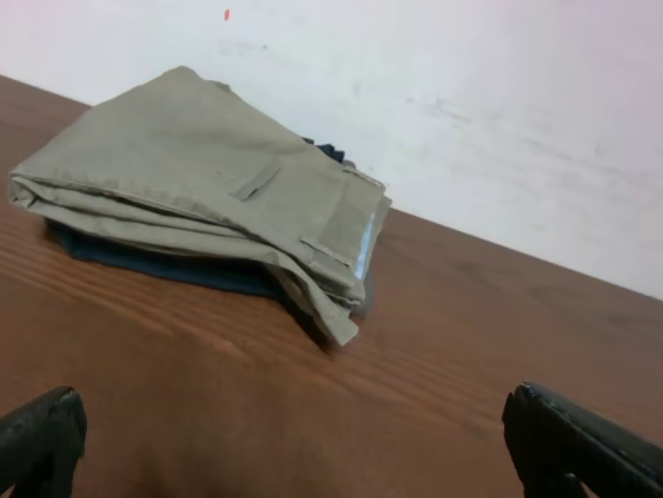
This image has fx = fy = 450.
Along the camera's viewing axis, the dark blue garment at (x=170, y=263) is 358 mm out.
Along the camera's viewing axis, point (x=582, y=375) is 442 mm out.
Along the camera's viewing axis, point (x=126, y=152) is 347 mm out.
Along the camera's viewing axis, point (x=271, y=383) is 303 mm out.
